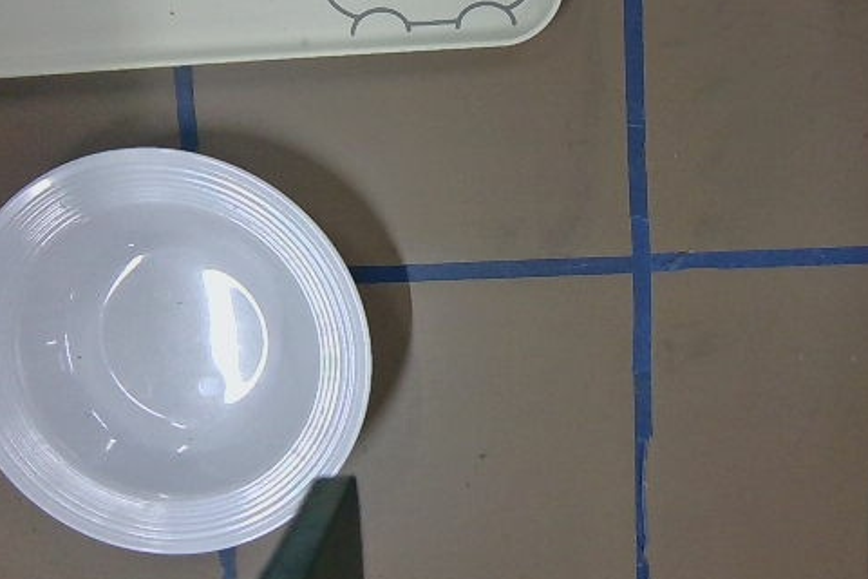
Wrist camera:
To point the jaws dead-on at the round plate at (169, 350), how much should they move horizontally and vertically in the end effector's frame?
Shift 22.6 centimetres to the left and 6.9 centimetres down.
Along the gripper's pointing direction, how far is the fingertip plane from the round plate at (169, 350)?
30.7 centimetres forward.
